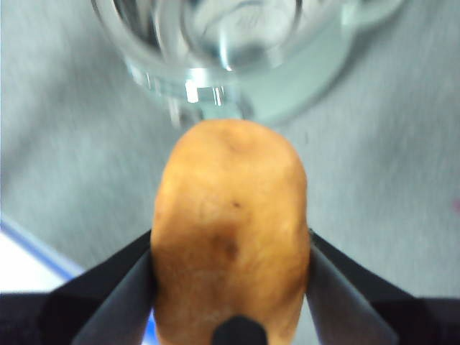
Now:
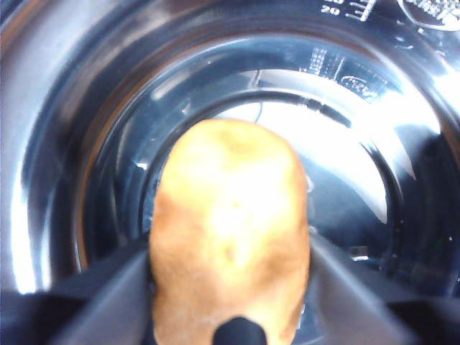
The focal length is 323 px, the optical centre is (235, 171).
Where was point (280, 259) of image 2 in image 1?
moved
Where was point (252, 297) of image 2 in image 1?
moved
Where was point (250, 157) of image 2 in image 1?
moved
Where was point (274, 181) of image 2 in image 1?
moved
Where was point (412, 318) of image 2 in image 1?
on the gripper
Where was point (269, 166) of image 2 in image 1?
moved
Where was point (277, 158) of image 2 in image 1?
moved
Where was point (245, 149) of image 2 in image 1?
moved
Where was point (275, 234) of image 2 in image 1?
moved
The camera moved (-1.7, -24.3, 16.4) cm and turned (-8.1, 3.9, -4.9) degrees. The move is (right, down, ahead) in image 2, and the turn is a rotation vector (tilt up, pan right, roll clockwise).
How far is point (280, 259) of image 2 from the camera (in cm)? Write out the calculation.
Same point in image 1: it moved, so can't triangulate
Depth: about 9.1 cm
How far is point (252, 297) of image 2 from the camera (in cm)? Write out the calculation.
Same point in image 1: it moved, so can't triangulate
Depth: about 8.7 cm
